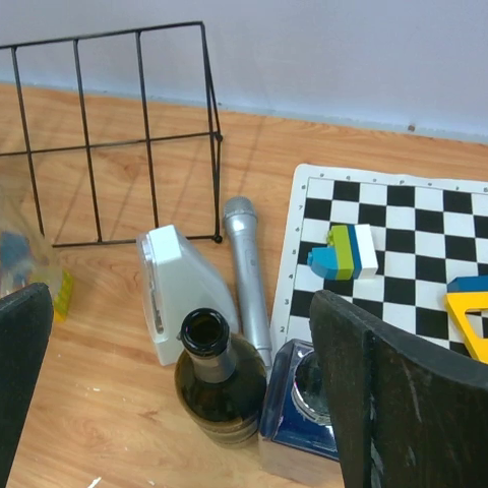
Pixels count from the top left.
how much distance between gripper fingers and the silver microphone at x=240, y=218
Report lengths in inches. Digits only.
17.4
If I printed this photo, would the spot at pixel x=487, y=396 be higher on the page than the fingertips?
no
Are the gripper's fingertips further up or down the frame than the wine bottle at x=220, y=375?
up
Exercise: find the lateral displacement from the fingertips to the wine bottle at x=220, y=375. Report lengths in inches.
right by 0.9
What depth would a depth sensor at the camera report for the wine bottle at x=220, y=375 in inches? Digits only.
11.4
